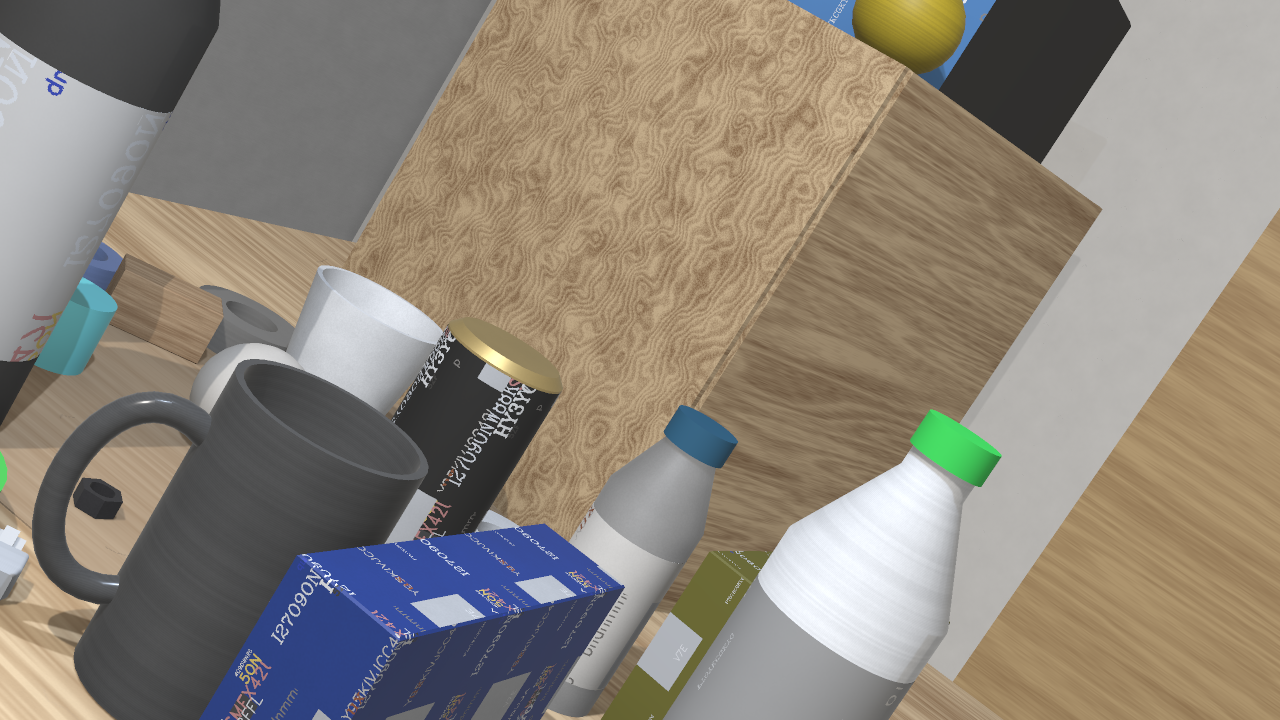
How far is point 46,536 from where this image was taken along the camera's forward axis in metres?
0.520

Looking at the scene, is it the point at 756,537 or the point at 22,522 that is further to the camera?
the point at 756,537

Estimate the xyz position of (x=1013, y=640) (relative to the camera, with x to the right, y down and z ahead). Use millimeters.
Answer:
(496, 372, 2200)

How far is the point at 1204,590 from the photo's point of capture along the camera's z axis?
2.109m

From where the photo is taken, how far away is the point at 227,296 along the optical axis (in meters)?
0.935

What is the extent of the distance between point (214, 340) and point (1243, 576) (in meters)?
1.578

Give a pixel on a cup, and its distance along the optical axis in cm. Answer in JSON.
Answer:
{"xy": [360, 338], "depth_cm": 83.4}

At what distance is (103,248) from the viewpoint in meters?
0.889

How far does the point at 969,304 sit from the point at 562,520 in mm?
267

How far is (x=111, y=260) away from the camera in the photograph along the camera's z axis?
2.880ft

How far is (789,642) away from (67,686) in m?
0.239

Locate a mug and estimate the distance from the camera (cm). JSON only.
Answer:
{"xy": [221, 527], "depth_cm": 51.2}

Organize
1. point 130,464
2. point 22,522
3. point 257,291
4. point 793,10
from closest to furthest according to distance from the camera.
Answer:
point 22,522 → point 130,464 → point 793,10 → point 257,291

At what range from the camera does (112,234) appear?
990mm

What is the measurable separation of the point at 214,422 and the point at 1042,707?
183.8 centimetres

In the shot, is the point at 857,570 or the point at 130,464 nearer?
the point at 857,570

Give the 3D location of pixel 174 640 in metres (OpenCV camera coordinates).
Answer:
(-0.146, 0.088, 0.519)

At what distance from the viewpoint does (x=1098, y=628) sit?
2158mm

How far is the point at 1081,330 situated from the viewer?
3.121m
